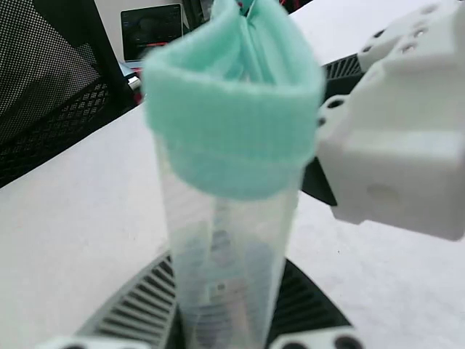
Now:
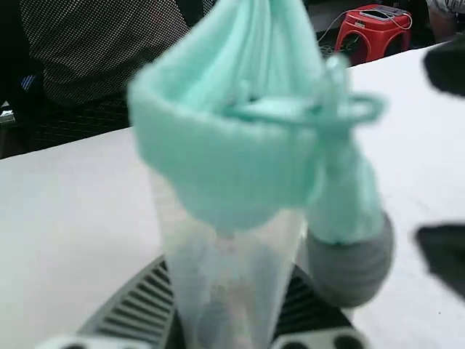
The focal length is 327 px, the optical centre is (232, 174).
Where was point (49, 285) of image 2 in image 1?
out of view
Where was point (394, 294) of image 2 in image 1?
[299, 230]
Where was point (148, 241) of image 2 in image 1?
[61, 261]
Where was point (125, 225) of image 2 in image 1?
[34, 254]
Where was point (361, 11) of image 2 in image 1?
out of view
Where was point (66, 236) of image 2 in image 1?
out of view
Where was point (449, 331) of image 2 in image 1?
[350, 247]
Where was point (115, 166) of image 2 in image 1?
[11, 196]
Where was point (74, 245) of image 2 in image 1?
out of view
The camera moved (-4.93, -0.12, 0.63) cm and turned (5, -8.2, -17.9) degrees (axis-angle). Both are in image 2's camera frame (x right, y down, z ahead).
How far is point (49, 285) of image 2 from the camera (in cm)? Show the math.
Same point in image 1: out of view, so can't triangulate
Estimated depth ≈ 24.6 cm
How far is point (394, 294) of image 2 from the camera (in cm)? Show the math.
Same point in image 1: (299, 230)
Lens distortion: small
Without the rotation = (299, 230) rotated by (-5, 8.2, 17.9) degrees = (324, 289)
Parallax in x = 324 − 394 = -70 px
Pixels from centre = 324 − 232 = 92 px
Depth = (focal length × move right − pixels from centre × move ahead) / parallax = (327 × (-4.93) − 92 × 0.63) / (-70) = (-1612.11 − 57.96) / (-70) = -1670.07 / (-70) = 23.9 cm
